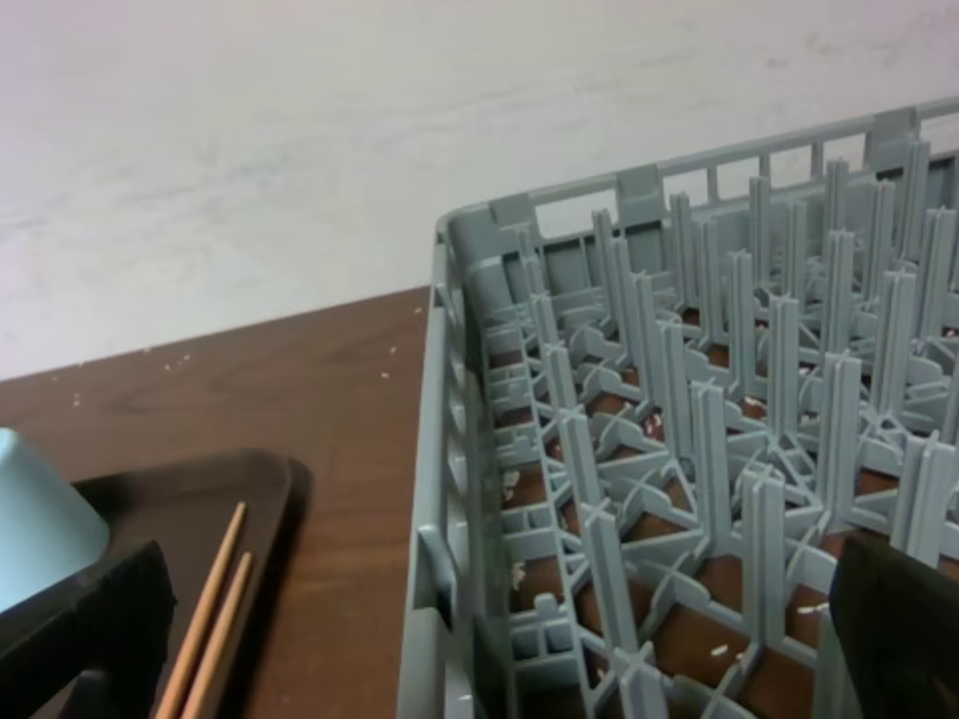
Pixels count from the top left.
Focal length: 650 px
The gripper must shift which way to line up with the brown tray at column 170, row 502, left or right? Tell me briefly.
Left, as far as I can tell.

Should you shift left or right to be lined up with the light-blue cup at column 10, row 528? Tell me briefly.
Pretty sure it's left.

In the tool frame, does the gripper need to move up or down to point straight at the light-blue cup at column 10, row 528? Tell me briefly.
Move the gripper down.

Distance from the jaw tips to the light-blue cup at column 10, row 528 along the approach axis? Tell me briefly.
The light-blue cup at column 10, row 528: 7.6 inches.

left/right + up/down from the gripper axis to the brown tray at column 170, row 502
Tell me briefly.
It's 8.3 inches to the left and 7.1 inches down.

